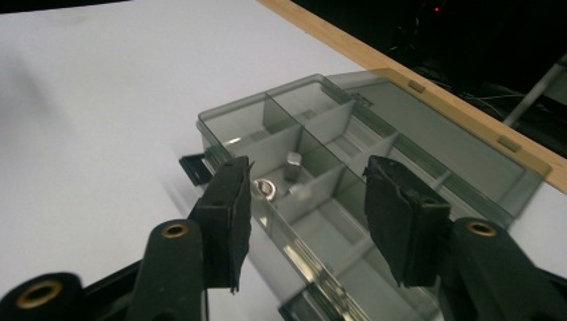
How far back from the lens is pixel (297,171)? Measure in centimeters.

23.4 centimeters

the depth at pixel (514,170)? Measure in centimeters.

28.0 centimeters

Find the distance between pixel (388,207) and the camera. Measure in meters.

0.080 meters

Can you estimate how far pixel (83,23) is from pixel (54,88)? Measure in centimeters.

14.6 centimeters

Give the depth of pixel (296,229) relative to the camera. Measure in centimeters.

21.1 centimeters

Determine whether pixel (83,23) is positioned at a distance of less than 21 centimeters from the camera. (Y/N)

N

